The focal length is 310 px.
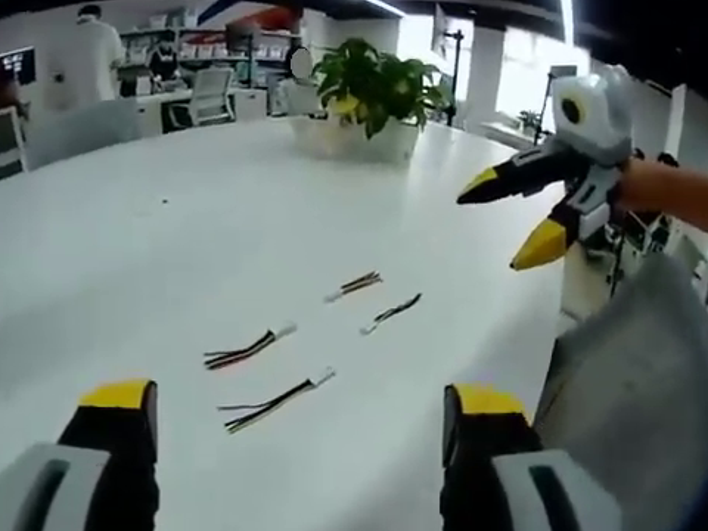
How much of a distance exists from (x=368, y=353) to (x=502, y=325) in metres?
0.171

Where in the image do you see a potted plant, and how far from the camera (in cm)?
(376,96), 68.2 cm

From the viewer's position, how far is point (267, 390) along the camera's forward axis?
22.6 centimetres

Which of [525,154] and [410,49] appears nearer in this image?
[525,154]

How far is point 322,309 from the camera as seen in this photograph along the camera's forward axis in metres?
0.316

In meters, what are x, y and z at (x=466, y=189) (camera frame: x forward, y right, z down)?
(0.281, 0.111, -0.071)

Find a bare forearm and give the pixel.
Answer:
[699,193]

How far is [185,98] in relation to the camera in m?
2.379

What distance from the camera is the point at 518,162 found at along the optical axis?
26.1cm

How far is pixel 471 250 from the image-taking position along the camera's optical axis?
46.9cm

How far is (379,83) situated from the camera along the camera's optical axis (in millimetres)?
665

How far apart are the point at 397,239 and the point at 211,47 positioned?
20.198 feet

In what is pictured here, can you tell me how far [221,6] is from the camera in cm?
401.3

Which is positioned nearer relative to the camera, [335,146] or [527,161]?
[527,161]

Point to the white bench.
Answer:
[134, 258]

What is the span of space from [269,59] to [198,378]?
6387 mm

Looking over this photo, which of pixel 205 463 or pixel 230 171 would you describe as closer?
pixel 205 463

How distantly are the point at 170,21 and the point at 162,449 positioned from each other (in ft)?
21.596

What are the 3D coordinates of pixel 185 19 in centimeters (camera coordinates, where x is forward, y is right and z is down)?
(377.8, -297.6, -459.7)

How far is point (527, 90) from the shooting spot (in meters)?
4.110
